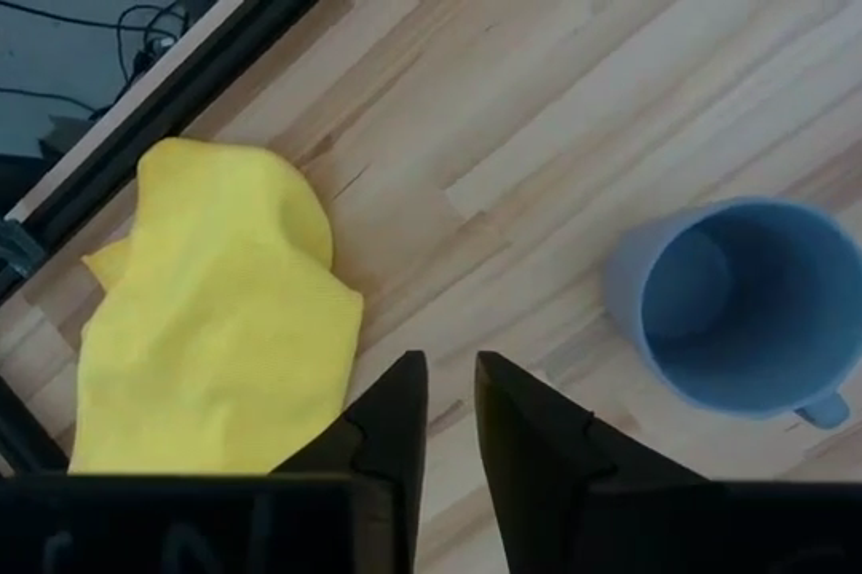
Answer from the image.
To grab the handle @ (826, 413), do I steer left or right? right
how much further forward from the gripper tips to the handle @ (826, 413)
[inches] 3.6
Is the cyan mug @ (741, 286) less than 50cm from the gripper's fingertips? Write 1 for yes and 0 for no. 1
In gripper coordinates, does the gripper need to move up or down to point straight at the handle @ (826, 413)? down
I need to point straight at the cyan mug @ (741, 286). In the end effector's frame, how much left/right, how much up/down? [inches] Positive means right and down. [6.7, 1.4]
